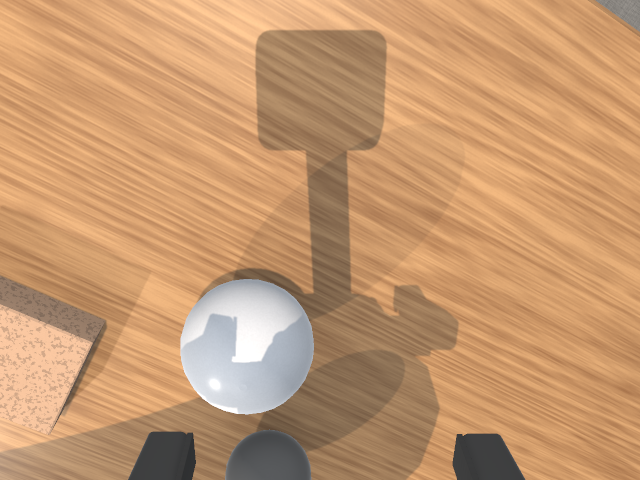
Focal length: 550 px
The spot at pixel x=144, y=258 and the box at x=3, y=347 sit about 7.2 cm from each other.
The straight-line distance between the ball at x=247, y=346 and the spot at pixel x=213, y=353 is 1.4 cm.
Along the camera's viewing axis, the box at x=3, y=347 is 23.8 cm out.
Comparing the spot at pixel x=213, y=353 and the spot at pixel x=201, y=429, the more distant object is the spot at pixel x=201, y=429.
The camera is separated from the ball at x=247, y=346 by 20.7 cm.
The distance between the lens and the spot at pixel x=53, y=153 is 22.6 cm.
